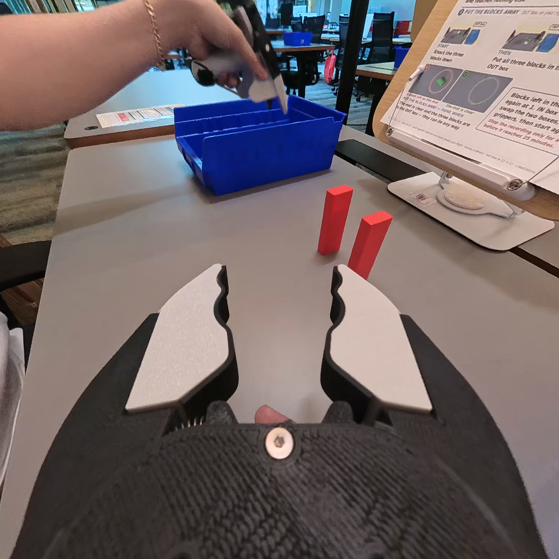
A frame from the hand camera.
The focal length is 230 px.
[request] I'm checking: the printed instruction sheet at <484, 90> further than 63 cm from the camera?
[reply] No
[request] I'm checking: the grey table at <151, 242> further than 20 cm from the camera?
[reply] Yes
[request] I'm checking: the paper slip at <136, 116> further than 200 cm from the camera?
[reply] No
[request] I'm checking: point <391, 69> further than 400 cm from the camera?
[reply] No
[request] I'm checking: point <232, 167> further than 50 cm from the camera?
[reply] No
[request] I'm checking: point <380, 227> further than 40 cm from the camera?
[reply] No
